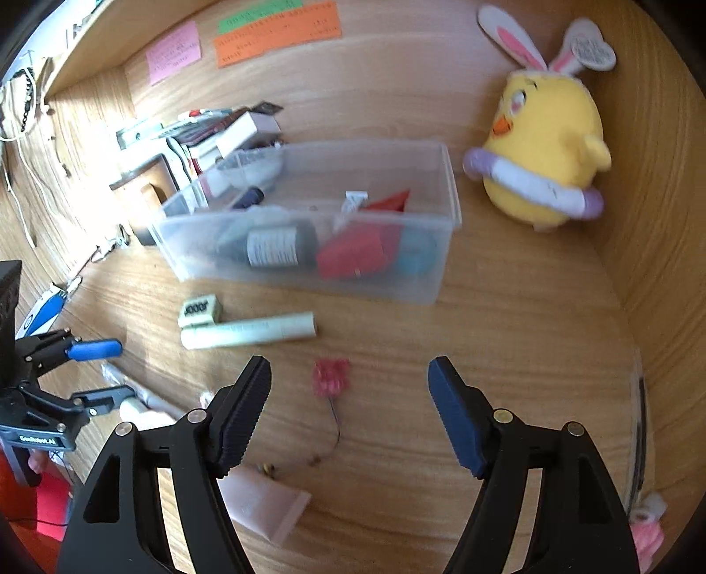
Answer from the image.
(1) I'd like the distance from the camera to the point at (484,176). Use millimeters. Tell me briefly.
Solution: From the lens, the point at (484,176) is about 219 mm away.
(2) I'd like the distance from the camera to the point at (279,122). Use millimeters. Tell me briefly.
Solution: From the lens, the point at (279,122) is about 355 mm away.
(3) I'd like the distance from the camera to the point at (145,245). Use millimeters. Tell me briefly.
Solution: From the lens, the point at (145,245) is about 317 mm away.
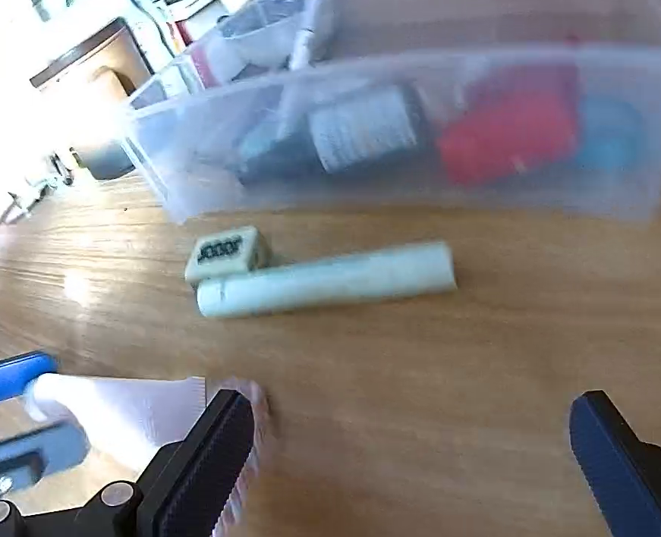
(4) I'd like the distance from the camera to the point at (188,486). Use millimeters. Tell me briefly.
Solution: From the lens, the point at (188,486) is about 78 mm away.
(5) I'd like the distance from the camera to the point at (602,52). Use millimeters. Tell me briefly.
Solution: From the lens, the point at (602,52) is about 115 mm away.
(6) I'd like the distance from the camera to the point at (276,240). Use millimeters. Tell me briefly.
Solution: From the lens, the point at (276,240) is about 225 mm away.
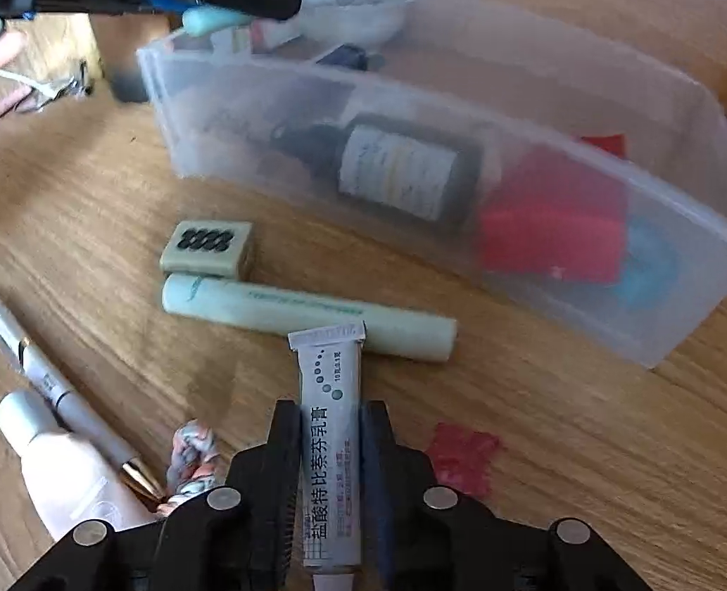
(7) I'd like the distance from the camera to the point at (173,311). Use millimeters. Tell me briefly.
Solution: From the lens, the point at (173,311) is about 150 mm away.
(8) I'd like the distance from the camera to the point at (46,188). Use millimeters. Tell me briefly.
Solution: From the lens, the point at (46,188) is about 223 mm away.
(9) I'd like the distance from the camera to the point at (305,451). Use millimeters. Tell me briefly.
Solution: From the lens, the point at (305,451) is about 108 mm away.
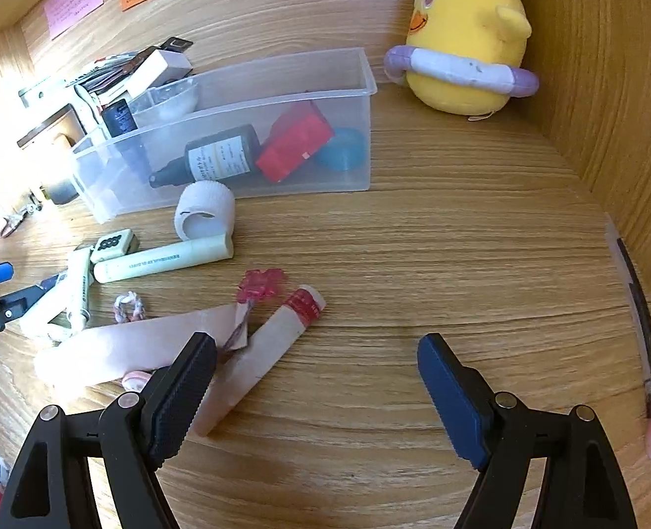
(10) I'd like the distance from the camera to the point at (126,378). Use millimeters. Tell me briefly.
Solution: From the lens, the point at (126,378) is about 114 mm away.
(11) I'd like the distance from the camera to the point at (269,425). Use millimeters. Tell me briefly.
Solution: From the lens, the point at (269,425) is about 112 mm away.
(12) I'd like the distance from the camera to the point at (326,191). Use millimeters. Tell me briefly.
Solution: From the lens, the point at (326,191) is about 209 mm away.
